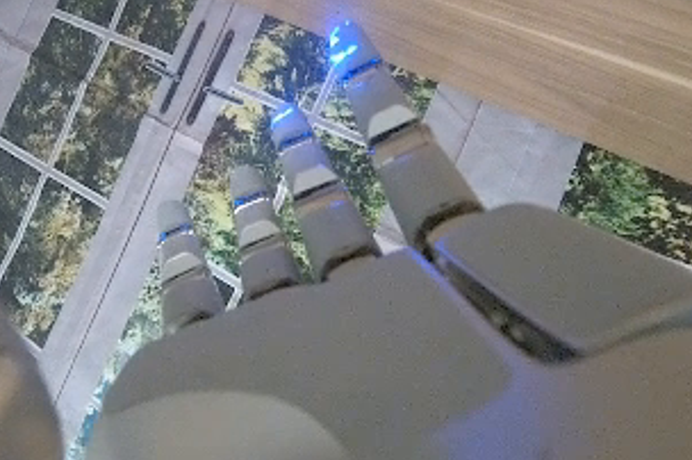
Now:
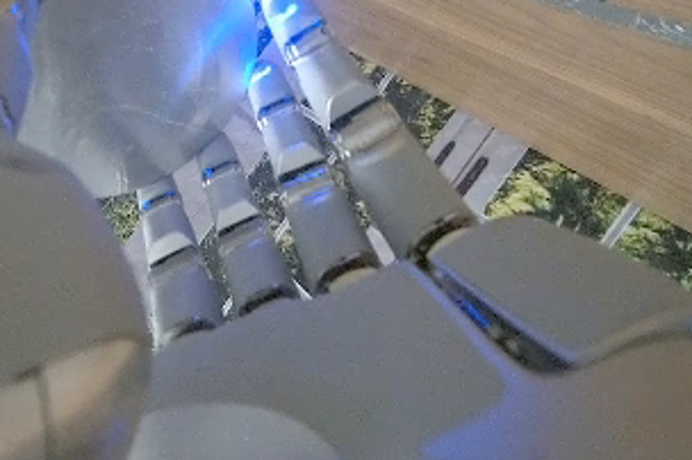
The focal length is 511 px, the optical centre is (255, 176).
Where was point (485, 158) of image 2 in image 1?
[232, 30]
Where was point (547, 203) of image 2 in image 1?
[284, 59]
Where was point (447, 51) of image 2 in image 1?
out of view
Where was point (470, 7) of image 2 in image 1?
out of view
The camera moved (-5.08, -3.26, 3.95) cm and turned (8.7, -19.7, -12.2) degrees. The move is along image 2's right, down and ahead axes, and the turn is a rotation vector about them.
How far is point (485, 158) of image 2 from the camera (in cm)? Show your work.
Same point in image 1: (232, 30)
Lens distortion: small, but non-square pixels can throw off triangulation
Depth ≈ 59.9 cm
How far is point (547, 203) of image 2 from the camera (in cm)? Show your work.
Same point in image 1: (284, 59)
Lens distortion: small, but non-square pixels can throw off triangulation
Depth ≈ 54.3 cm
